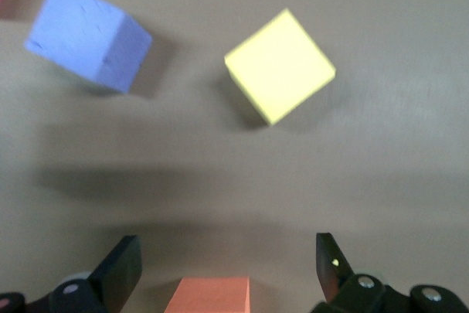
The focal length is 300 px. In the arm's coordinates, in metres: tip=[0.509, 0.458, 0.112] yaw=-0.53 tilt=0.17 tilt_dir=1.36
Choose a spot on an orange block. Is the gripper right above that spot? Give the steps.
Orange block: at (198, 295)
Spot straight below the gripper: (243, 199)
Gap right in the image ≈ -0.036 m
Gap up in the image ≈ -0.072 m
Image right, in the arm's axes = (cos(yaw), sin(yaw)) = (cos(-0.53), sin(-0.53)) = (0.863, -0.506)
Image up, in the arm's axes = (-sin(yaw), cos(yaw)) = (0.506, 0.863)
Move = gap right × image right + gap up × image up = -0.036 × (0.863, -0.506) + (-0.072) × (0.506, 0.863) = (-0.068, -0.044) m
Goal = tip + move = (0.509, 0.458) + (-0.068, -0.044) = (0.441, 0.414) m
Length of the move = √((-0.068)² + (-0.044)²) = 0.081 m
Lined up (within 0.02 m)? 0.081 ≥ 0.02, so no
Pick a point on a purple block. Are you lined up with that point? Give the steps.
Purple block: at (81, 32)
Spot straight below the gripper: (243, 199)
Gap right in the image ≈ -0.117 m
Gap up in the image ≈ 0.137 m
Image right, in the arm's axes = (cos(yaw), sin(yaw)) = (cos(-0.53), sin(-0.53)) = (0.863, -0.506)
Image up, in the arm's axes = (-sin(yaw), cos(yaw)) = (0.506, 0.863)
Move = gap right × image right + gap up × image up = -0.117 × (0.863, -0.506) + 0.137 × (0.506, 0.863) = (-0.032, 0.177) m
Goal = tip + move = (0.509, 0.458) + (-0.032, 0.177) = (0.477, 0.635) m
Length of the move = √((-0.032)² + 0.177²) = 0.180 m
Lined up (within 0.02 m)? 0.180 ≥ 0.02, so no
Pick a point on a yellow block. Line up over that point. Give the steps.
Yellow block: at (279, 67)
Spot straight below the gripper: (243, 199)
Gap right in the image ≈ 0.032 m
Gap up in the image ≈ 0.106 m
Image right, in the arm's axes = (cos(yaw), sin(yaw)) = (cos(-0.53), sin(-0.53)) = (0.863, -0.506)
Image up, in the arm's axes = (-sin(yaw), cos(yaw)) = (0.506, 0.863)
Move = gap right × image right + gap up × image up = 0.032 × (0.863, -0.506) + 0.106 × (0.506, 0.863) = (0.081, 0.075) m
Goal = tip + move = (0.509, 0.458) + (0.081, 0.075) = (0.590, 0.533) m
Length of the move = √(0.081² + 0.075²) = 0.110 m
Lined up to begin with (within 0.02 m)? 0.110 ≥ 0.02, so no
